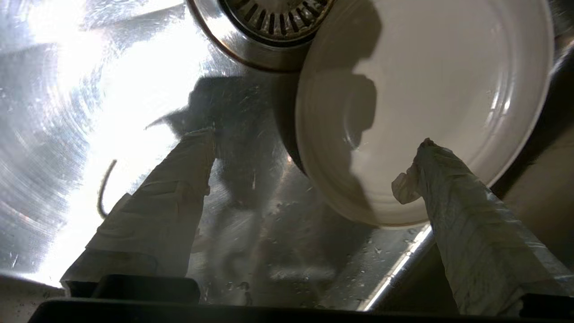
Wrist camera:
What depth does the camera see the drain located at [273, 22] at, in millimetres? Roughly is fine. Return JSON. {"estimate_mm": 191}
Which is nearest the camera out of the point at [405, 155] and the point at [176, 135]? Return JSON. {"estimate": "point at [176, 135]"}
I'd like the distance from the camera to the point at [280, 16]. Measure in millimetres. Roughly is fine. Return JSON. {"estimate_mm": 191}
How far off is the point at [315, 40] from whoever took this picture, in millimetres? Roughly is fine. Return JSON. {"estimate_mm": 186}
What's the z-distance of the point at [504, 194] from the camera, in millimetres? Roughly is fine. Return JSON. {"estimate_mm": 247}
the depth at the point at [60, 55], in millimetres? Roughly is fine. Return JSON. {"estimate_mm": 168}
